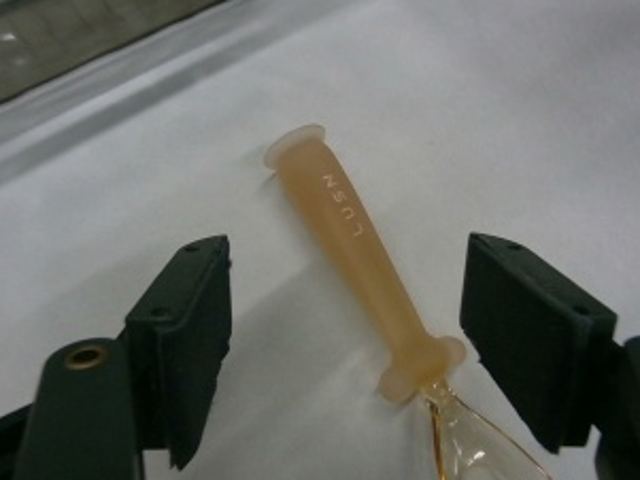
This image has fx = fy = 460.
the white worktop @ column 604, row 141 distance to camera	0.175 metres
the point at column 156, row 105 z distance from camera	0.151 metres
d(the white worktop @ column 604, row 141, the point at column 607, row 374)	0.137 metres
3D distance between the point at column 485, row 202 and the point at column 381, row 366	0.067 metres
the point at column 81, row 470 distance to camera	0.046 metres
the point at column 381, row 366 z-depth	0.130 metres
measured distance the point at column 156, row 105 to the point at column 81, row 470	0.129 metres
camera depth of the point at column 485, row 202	0.156 metres
